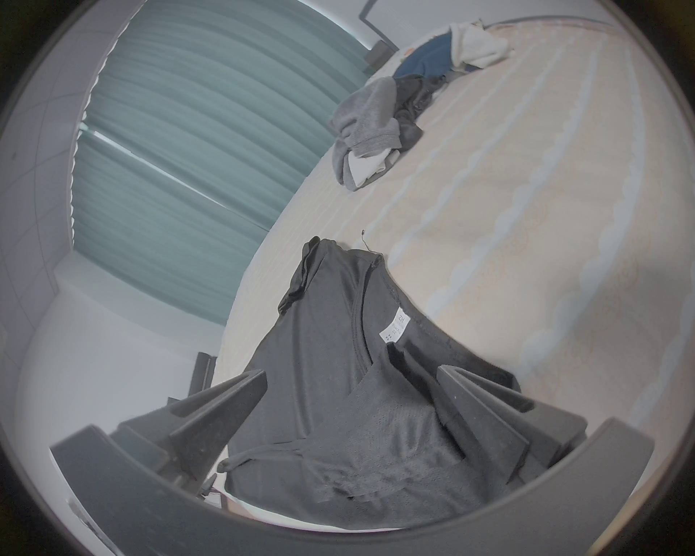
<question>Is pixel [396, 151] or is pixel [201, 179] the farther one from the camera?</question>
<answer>Pixel [201, 179].</answer>
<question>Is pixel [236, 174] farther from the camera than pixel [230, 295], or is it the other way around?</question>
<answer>Pixel [230, 295].</answer>
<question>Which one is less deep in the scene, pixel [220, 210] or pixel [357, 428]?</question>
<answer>Pixel [357, 428].</answer>
